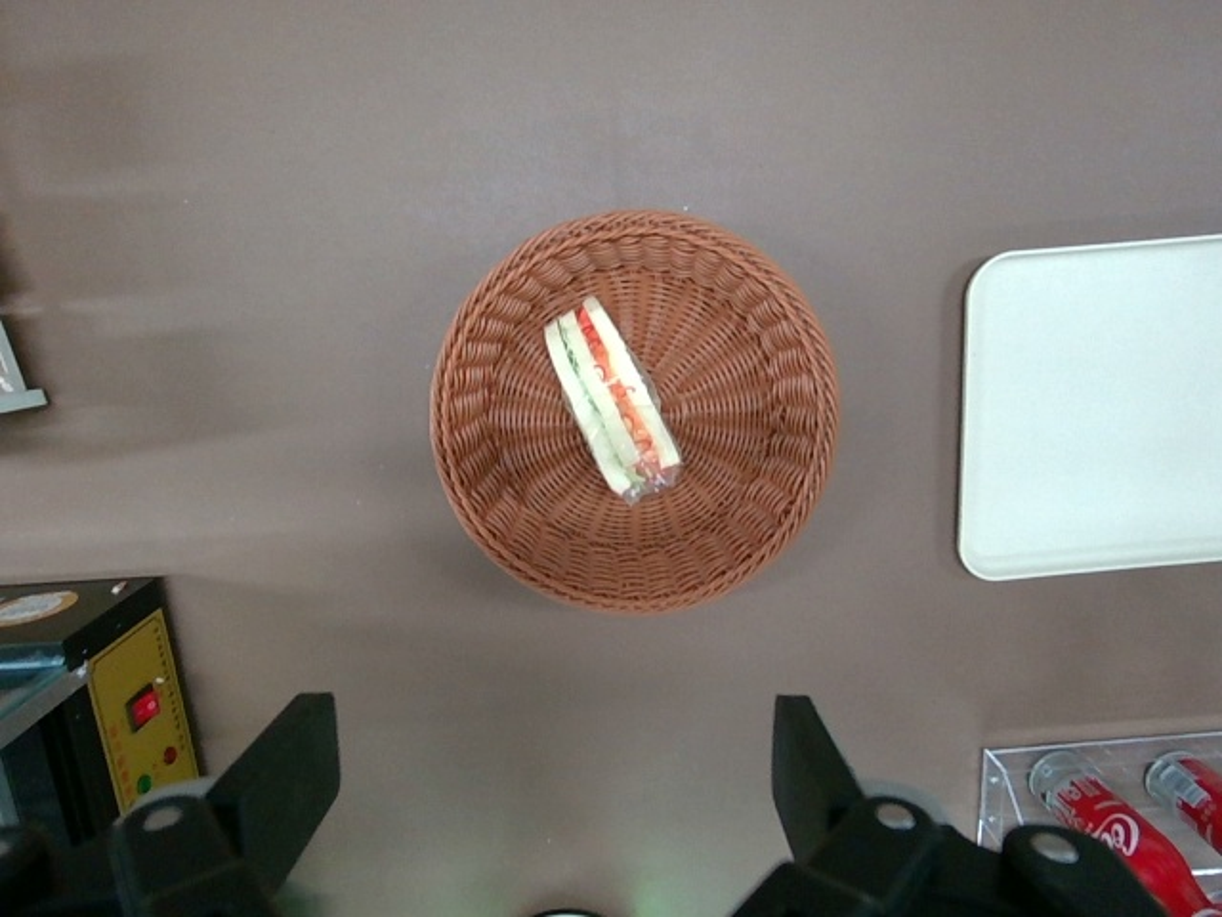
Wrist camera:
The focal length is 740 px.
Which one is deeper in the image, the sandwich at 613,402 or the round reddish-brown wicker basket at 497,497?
The round reddish-brown wicker basket.
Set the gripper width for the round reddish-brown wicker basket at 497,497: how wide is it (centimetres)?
28.9 cm or so.
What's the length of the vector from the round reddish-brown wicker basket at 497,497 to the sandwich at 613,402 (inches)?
That's roughly 5.6 in.
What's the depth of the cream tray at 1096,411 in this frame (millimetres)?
I'd estimate 590 mm.
